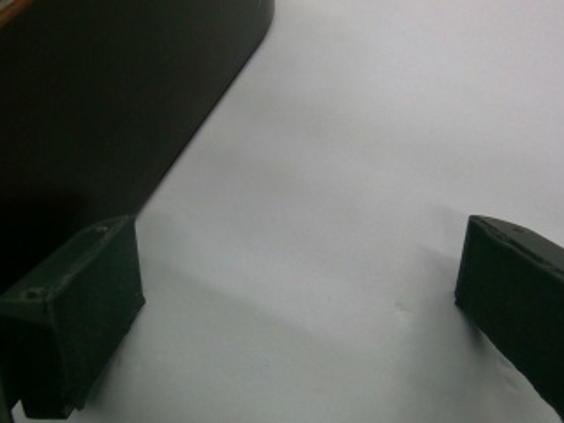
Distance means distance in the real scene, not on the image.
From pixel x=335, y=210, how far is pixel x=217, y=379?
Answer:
Estimated: 71 mm.
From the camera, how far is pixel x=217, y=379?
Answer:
The depth is 117 mm.
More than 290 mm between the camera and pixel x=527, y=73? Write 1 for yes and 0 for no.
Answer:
0
